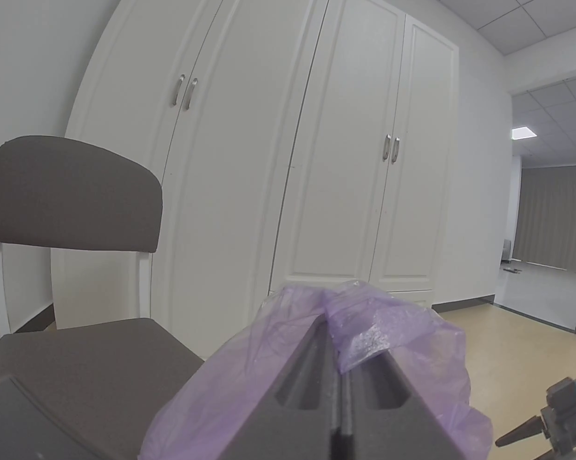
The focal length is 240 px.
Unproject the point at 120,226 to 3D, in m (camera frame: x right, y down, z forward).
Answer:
(-0.368, 0.002, 0.489)

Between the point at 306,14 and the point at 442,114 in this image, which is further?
the point at 442,114

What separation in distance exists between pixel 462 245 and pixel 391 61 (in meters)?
1.669

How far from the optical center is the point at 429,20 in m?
1.363

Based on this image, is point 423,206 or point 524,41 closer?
point 423,206

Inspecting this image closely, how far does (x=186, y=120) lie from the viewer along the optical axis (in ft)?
2.351

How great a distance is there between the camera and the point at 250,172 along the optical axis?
2.580ft

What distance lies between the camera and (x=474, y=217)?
172.3 centimetres

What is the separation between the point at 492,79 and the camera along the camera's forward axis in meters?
1.597

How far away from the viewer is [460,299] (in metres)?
1.827

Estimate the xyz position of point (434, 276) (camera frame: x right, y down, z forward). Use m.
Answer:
(0.690, 0.244, 1.021)

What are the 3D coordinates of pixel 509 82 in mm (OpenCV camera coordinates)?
(2456, -1625, 1645)

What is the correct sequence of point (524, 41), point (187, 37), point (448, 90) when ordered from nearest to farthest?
point (187, 37)
point (448, 90)
point (524, 41)

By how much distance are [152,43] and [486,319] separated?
9.129 feet

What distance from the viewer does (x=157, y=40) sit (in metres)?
0.640

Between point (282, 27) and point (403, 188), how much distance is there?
2.659 ft

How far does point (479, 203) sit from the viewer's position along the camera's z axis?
5.642 ft

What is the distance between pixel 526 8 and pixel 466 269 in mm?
2642

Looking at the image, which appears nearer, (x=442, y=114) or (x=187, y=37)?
(x=187, y=37)

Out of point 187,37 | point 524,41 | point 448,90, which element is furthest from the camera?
point 524,41

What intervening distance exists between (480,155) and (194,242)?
7.558 ft

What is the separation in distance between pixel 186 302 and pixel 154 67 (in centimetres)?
78.8

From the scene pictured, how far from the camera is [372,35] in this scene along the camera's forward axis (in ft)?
2.552
